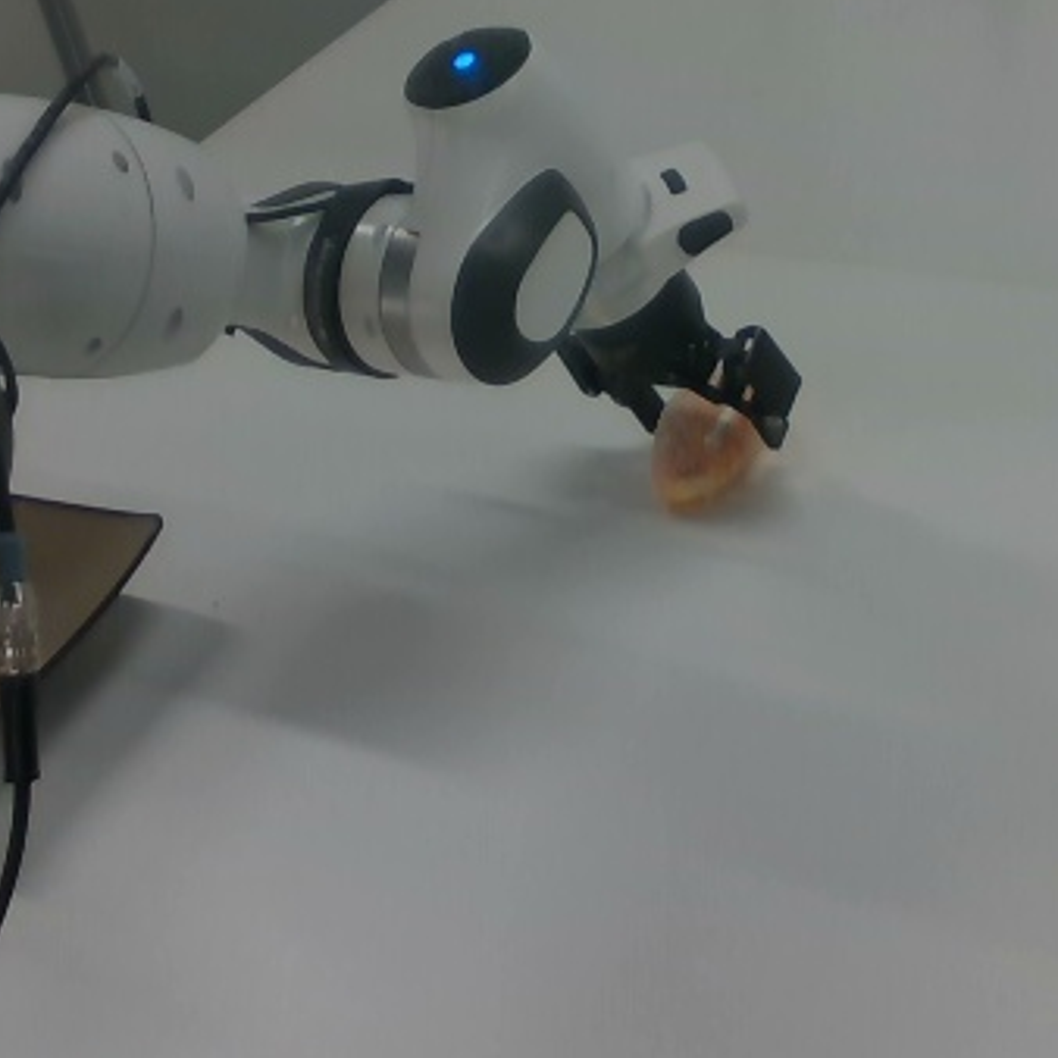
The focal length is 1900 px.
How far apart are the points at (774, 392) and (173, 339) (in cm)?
45.2
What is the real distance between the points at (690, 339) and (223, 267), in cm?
39.4
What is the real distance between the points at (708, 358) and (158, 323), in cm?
43.8
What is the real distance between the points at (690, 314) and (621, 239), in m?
0.091
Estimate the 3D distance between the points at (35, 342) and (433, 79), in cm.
30.1
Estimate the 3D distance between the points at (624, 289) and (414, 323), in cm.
14.9
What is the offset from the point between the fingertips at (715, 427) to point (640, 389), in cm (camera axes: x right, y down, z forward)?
-4.8, -2.4, 0.1
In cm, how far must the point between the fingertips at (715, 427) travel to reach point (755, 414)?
6.9
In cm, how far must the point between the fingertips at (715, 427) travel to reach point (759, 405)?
7.2
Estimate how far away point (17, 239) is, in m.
0.686
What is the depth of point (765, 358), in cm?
110.7
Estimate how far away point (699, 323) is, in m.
1.103
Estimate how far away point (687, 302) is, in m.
1.091
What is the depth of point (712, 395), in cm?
113.1
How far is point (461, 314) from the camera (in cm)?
92.2
